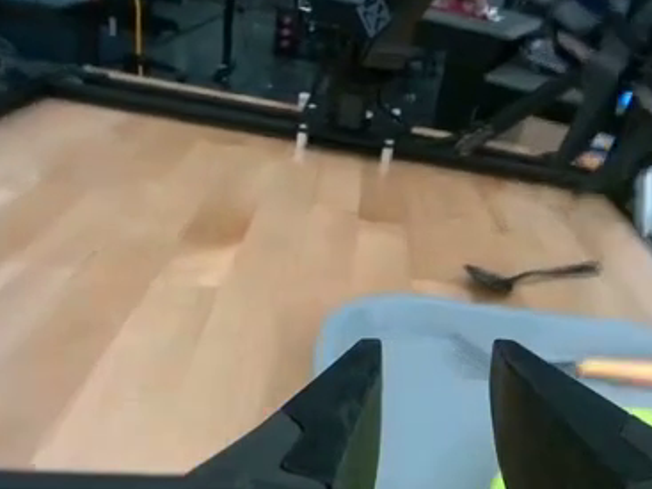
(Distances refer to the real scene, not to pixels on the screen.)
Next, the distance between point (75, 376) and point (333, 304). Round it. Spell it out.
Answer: Seventeen centimetres
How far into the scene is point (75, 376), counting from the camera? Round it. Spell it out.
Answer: Thirty-two centimetres
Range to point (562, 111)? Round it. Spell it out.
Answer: One hundred three centimetres
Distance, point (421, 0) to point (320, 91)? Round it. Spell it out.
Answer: Seventeen centimetres
